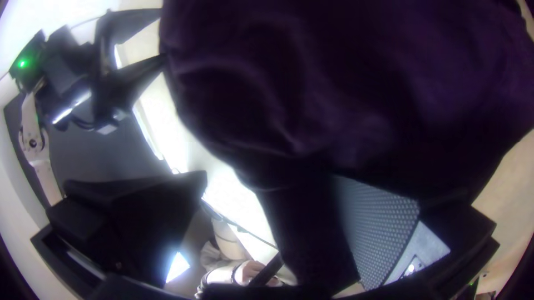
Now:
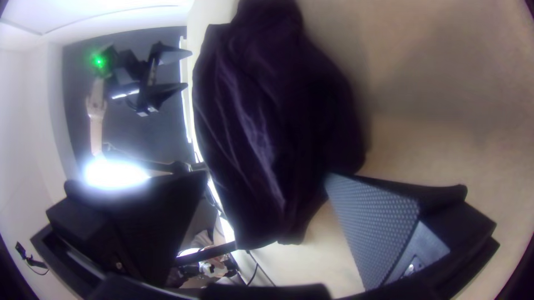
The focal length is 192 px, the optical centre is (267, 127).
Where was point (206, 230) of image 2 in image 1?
[209, 241]
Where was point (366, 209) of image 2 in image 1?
on the gripper
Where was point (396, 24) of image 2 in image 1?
out of view
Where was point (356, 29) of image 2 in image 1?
out of view
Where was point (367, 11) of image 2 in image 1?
out of view
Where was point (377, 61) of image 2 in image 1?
out of view
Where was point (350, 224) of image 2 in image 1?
on the gripper
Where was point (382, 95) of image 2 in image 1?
out of view
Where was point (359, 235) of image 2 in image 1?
on the gripper
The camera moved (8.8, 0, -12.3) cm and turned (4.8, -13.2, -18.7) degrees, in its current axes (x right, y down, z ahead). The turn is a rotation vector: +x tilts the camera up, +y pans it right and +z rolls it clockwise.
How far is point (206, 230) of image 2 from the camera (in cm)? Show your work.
In image 1: (209, 241)
Lens distortion: too large to triangulate
Depth ≈ 224.2 cm
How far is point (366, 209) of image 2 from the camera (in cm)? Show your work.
In image 1: it moves with the camera, so can't triangulate
Depth ≈ 6.3 cm
